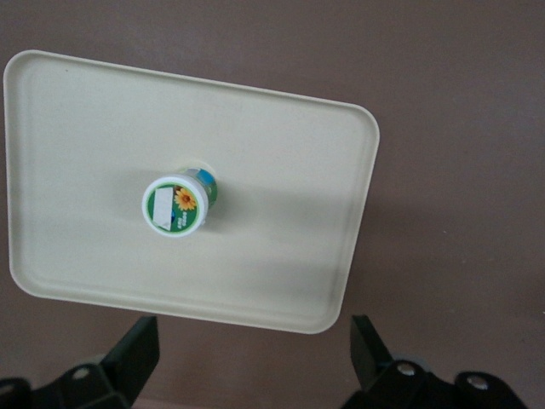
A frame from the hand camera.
Q: Looking at this photo, what's the depth of the tray seen at (281, 153)?
A: 35.3 cm
Q: need distance pixel (312, 251) to the tray seen at (281, 153)
A: 11.8 cm
Q: If you stretched a string from pixel (249, 211) straight to pixel (249, 352), how long would it be?
A: 18.4 cm
Q: Give me the range from the camera to pixel (371, 164).
A: 35.3 cm
Q: Which is farther out, pixel (241, 388) or pixel (249, 211)?
A: Pixel (241, 388)
Q: Between pixel (171, 290) and pixel (371, 164), what's the distance?
A: 27.1 cm
